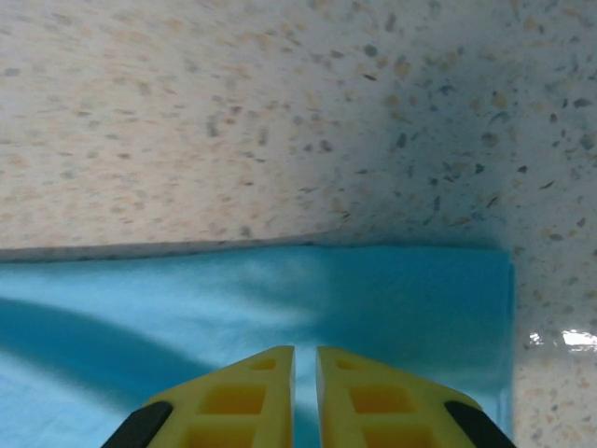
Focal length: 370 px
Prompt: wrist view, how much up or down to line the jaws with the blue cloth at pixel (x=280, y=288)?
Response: Jog 1.1 cm up.

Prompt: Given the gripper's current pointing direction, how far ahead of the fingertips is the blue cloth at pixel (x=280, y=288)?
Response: 1.7 cm in the pointing direction.

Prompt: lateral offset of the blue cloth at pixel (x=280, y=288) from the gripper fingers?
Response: 0.7 cm left or so.

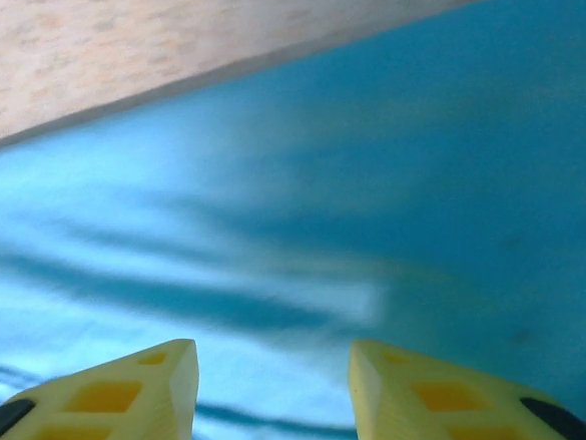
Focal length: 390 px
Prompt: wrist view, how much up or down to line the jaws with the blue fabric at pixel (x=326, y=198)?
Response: Jog 3.1 cm up.

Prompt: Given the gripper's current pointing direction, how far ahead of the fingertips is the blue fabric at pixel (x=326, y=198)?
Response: 2.2 cm in the pointing direction.

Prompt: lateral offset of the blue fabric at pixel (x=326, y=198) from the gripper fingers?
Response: 1.3 cm right or so.

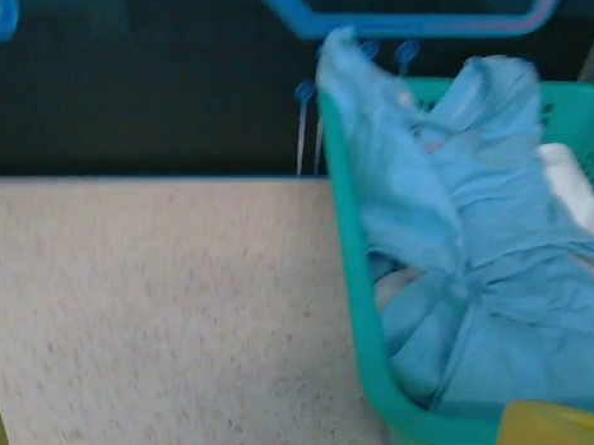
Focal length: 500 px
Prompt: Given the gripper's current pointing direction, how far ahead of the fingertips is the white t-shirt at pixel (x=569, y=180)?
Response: 33.4 cm in the pointing direction.

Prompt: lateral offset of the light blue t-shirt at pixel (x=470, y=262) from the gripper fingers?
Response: 15.6 cm right or so.

